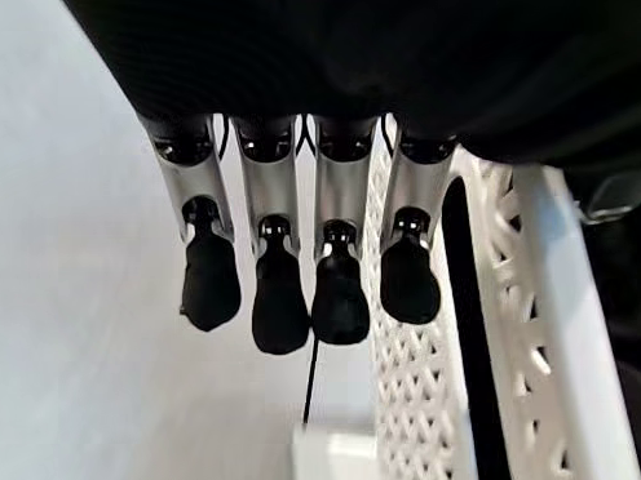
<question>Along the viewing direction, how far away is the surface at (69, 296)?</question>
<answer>Roughly 15.1 inches from the viewpoint.</answer>
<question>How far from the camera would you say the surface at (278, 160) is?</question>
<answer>4.3 inches.</answer>
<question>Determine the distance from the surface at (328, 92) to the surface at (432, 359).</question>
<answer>Close to 4.9 inches.</answer>
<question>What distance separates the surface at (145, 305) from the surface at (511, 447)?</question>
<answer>Somewhere around 14.3 inches.</answer>
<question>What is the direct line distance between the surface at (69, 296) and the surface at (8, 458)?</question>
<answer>Approximately 7.2 inches.</answer>
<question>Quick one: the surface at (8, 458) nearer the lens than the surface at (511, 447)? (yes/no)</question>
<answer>No.</answer>
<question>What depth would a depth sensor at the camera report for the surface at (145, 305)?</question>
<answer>The surface at (145, 305) sits about 15.3 inches away.</answer>
